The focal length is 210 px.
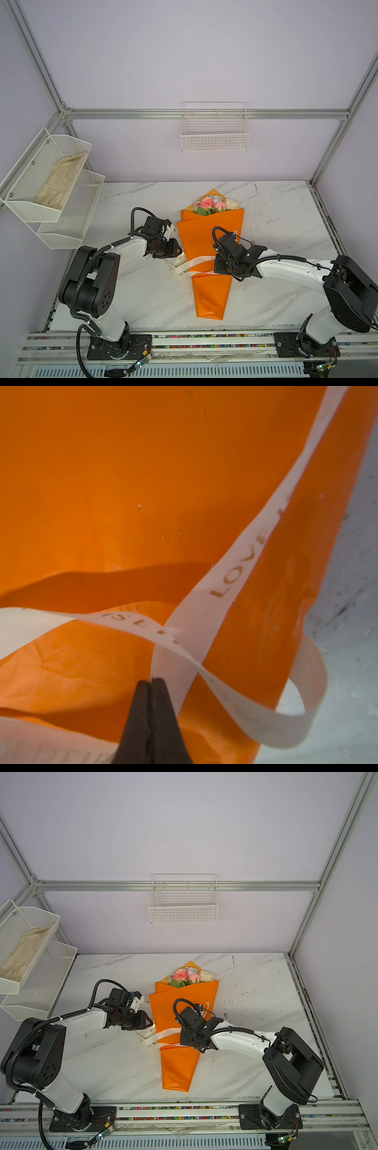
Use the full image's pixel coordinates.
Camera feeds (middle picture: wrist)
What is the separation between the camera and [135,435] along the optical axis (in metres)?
0.098

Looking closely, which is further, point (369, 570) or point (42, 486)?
point (369, 570)

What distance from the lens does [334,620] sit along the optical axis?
0.127 meters

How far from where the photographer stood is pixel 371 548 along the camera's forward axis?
4.84 inches

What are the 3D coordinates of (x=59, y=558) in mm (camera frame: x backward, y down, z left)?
(-105, -9, 71)

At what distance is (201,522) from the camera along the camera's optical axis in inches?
4.34

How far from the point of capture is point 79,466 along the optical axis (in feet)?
0.322

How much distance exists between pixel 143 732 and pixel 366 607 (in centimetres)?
12.1

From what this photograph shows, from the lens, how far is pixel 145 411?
0.096 metres

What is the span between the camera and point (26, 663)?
11.0 cm

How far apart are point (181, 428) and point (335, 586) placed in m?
0.107

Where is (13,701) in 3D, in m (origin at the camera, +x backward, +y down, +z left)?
(-0.113, 0.072, 0.107)

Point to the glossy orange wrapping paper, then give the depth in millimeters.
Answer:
(79,484), 100 millimeters

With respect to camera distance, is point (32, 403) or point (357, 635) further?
point (357, 635)

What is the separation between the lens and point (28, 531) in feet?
0.335

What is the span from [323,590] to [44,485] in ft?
0.510

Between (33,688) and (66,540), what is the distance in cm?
8.5
